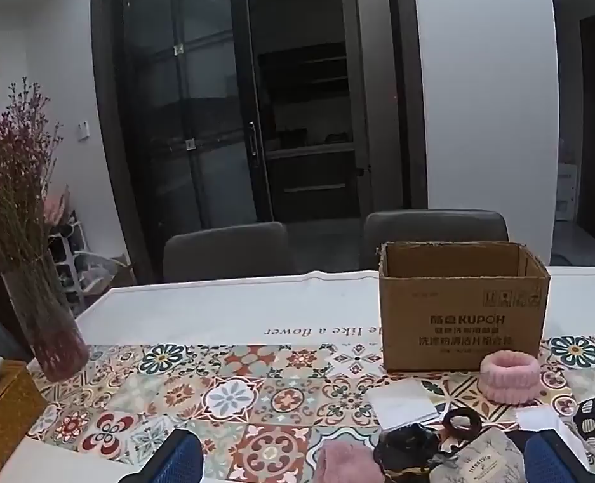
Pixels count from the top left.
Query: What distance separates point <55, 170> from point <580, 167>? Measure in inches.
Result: Just about 164.1 inches.
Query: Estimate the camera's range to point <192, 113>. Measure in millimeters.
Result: Around 1805 millimeters.
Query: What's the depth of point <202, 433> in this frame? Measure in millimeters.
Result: Looks like 470 millimeters.
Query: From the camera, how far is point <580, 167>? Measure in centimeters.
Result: Roughly 298.3 centimeters.
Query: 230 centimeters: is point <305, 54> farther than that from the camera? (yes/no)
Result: yes
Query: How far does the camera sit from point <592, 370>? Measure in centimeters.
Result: About 43.1 centimeters from the camera.
